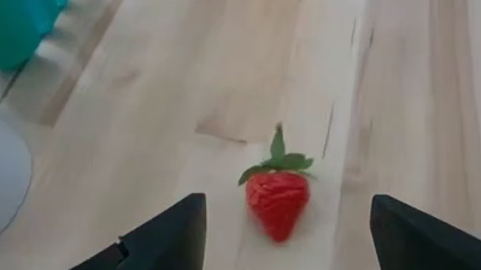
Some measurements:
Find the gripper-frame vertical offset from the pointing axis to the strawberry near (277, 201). Move 0.036 metres down.
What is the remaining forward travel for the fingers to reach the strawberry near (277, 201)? Estimated 0.072 metres.
